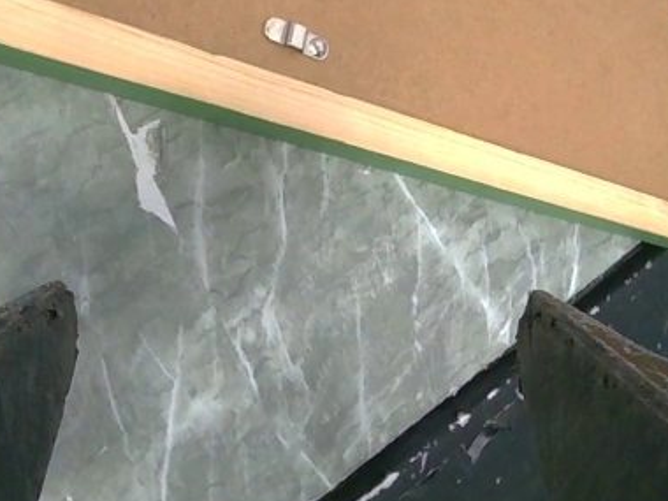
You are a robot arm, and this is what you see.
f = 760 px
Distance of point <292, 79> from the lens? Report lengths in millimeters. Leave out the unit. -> 228
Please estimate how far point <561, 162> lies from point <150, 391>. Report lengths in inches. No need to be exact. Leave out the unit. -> 7
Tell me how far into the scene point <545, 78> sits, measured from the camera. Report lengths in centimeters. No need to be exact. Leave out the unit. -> 29
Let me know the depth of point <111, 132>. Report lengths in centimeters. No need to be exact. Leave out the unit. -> 22
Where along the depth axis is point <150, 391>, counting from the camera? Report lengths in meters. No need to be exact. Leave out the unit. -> 0.23
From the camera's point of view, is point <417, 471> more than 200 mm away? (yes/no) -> yes
